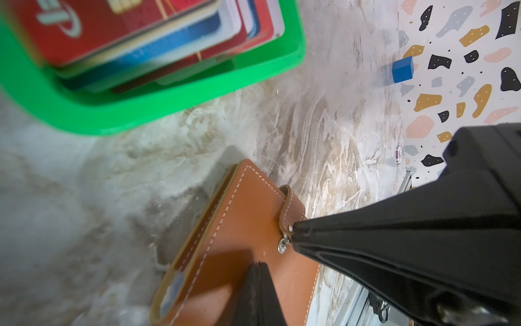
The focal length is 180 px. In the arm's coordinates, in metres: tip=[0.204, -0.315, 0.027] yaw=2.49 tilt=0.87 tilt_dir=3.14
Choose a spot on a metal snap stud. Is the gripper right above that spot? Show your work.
Metal snap stud: at (283, 245)
Where the gripper would land: (233, 264)
Error right in the picture: about 0.025 m
Error up in the picture: about 0.008 m
Picture right, in the arm's axes = (cos(yaw), sin(yaw)) = (cos(2.49), sin(2.49)) = (-0.795, 0.606)
Picture up, in the arm's axes = (-sin(yaw), cos(yaw)) = (-0.606, -0.795)
Move = error right * picture right + error up * picture up = 0.025 * (-0.795, 0.606) + 0.008 * (-0.606, -0.795) = (-0.025, 0.009) m
New position = tip + move = (0.204, -0.315) + (-0.025, 0.009) = (0.179, -0.306) m
Distance to move = sqrt((-0.025)^2 + 0.009^2) = 0.027 m
Lined up (within 0.02 m)? 0.027 >= 0.02, so no
